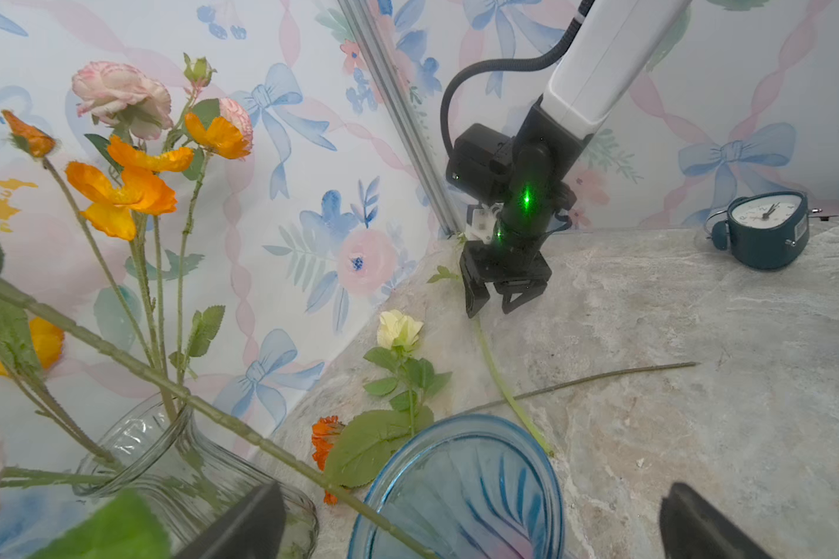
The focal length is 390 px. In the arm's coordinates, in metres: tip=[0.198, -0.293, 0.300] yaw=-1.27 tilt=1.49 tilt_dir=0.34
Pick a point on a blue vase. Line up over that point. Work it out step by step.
Blue vase: pixel (465, 488)
Going straight down, the gripper lands: below the picture
Offset right in the picture ≈ -0.045 m
Offset up in the picture ≈ 0.068 m
Picture right, in the arm's axes = (cos(yaw), sin(yaw)) = (cos(-1.27), sin(-1.27)) = (0.296, -0.955)
Picture up, in the arm's axes = (-sin(yaw), cos(yaw)) = (0.955, 0.296)
Move = offset right · picture right + offset up · picture up = -0.045 · (0.296, -0.955) + 0.068 · (0.955, 0.296) = (0.052, 0.063) m
Goal = tip + move = (0.198, -0.293) + (0.052, 0.063) = (0.250, -0.230) m
Distance to move = √(0.052² + 0.063²) = 0.082 m
Lined up already (within 0.02 m)? 0.082 ≥ 0.02, so no
